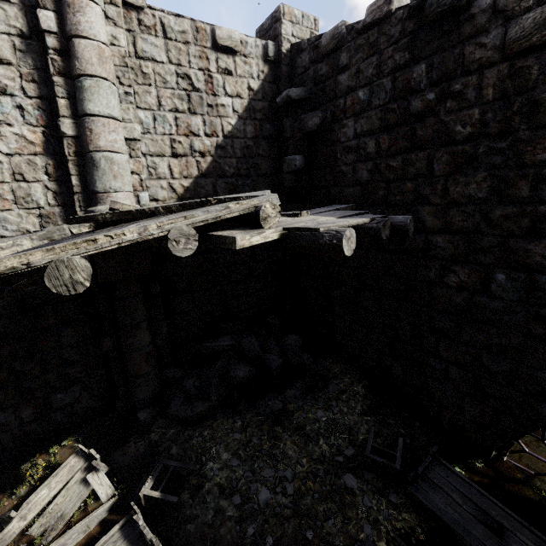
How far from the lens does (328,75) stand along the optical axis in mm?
6246

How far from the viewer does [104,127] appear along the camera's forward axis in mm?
5059

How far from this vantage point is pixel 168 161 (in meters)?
6.32

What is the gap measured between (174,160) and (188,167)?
353 mm

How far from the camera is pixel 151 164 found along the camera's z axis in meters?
6.13

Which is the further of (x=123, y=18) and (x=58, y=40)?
(x=123, y=18)

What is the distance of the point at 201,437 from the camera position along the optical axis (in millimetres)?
5660

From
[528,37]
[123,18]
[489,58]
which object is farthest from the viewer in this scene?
[123,18]

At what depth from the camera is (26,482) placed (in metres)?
5.02

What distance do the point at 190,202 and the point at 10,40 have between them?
4462 millimetres

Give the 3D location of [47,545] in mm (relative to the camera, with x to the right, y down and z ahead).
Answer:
(-3371, 4072, 4078)

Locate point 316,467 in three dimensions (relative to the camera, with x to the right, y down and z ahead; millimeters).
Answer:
(797, 3521, 4953)

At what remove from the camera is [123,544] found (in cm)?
390

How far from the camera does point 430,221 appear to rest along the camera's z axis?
16.0 ft

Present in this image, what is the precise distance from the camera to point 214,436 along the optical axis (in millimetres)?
5652

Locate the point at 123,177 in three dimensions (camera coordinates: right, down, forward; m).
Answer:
(-2.95, -1.87, 5.38)

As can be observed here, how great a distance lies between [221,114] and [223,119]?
0.40 feet

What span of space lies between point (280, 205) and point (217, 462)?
644 centimetres

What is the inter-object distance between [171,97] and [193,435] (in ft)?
24.2

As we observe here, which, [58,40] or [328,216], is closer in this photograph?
[328,216]

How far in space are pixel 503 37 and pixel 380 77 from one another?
1946 mm

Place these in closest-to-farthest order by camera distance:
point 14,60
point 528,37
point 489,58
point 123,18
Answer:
point 528,37, point 489,58, point 14,60, point 123,18

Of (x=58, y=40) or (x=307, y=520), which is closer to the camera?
(x=307, y=520)
